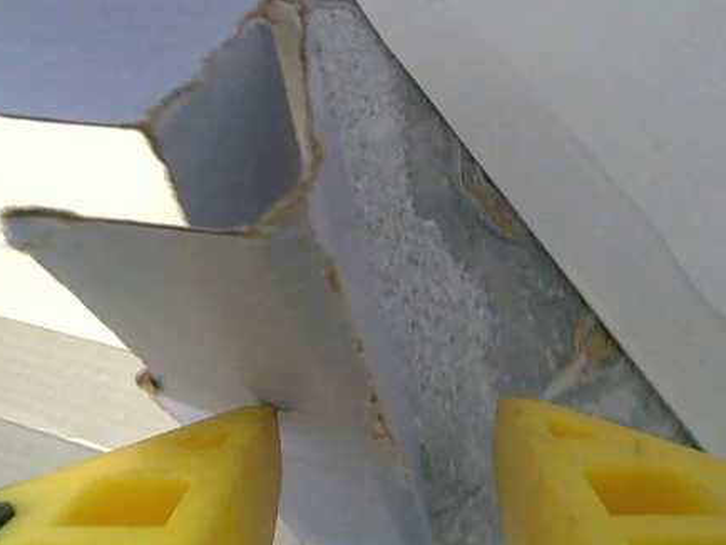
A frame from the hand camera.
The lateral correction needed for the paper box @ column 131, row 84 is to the left.
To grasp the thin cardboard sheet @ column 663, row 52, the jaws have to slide right.
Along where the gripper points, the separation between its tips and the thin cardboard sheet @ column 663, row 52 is 12.4 centimeters.
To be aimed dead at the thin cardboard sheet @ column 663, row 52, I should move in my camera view up.
